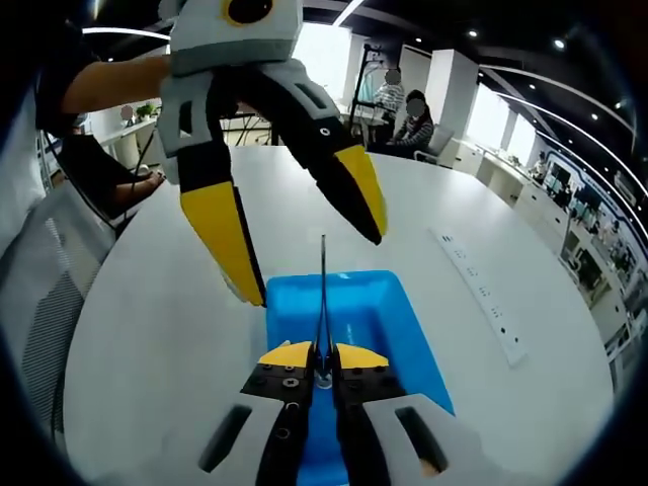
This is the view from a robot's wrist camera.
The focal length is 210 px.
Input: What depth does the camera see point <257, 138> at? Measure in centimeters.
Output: approx. 318.7 cm
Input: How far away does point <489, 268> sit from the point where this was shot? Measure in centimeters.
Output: approx. 30.6 cm
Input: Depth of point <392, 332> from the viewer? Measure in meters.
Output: approx. 0.188 m
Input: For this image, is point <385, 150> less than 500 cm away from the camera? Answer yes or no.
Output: yes
